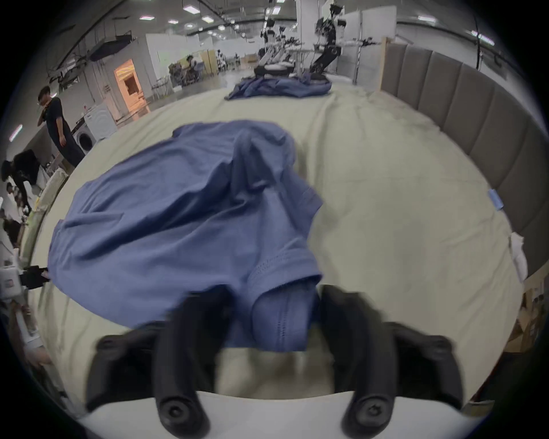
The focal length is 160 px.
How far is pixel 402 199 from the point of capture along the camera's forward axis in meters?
0.16

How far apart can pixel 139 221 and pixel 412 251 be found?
0.29 meters

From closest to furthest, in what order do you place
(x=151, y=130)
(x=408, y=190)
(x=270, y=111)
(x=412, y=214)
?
(x=412, y=214)
(x=408, y=190)
(x=270, y=111)
(x=151, y=130)

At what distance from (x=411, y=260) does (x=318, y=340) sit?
4.54 inches

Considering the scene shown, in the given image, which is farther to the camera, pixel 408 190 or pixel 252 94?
pixel 252 94

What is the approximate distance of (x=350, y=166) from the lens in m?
0.19

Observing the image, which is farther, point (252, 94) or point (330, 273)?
point (252, 94)

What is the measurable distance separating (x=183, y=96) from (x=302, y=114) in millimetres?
4540

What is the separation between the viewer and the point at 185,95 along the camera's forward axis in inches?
115.81

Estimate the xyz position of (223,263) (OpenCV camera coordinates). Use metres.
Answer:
(-0.041, 0.035, 0.125)

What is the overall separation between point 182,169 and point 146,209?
7.7 cm

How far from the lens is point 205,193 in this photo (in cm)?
15.4

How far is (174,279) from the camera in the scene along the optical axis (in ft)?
0.37

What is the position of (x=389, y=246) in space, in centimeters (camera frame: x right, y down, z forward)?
(10.9, 2.6, 12.9)

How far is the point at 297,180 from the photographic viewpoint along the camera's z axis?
16.2 cm

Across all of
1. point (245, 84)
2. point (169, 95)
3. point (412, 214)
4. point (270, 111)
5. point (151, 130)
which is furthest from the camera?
point (169, 95)

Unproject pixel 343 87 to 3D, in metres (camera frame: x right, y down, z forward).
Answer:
(0.309, -0.590, 0.524)

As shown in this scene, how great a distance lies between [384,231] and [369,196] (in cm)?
4.6

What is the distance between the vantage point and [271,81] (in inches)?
15.61

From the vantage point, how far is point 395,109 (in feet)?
1.25

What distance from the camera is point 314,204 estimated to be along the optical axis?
0.15m

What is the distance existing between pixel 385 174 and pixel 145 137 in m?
0.57

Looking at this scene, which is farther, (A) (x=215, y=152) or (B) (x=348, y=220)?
(A) (x=215, y=152)
